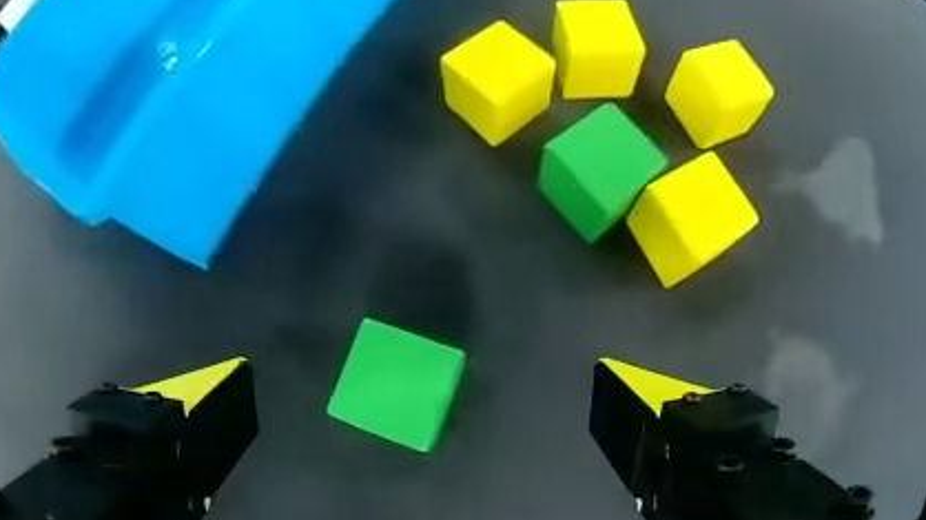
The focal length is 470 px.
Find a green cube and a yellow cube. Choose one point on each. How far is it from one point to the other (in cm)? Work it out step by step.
Green cube: pixel (594, 169), depth ~ 13.6 cm
Yellow cube: pixel (694, 213), depth ~ 12.5 cm
Offset across the image ~ 3.2 cm
Depth offset = 13.6 - 12.5 = 1.1 cm
Distance = sqrt(offset across the image**2 + depth offset**2) = sqrt(3.2**2 + 1.1**2) = 3.4 cm
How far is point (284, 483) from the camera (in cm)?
13.0
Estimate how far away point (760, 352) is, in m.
0.131
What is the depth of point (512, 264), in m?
0.155
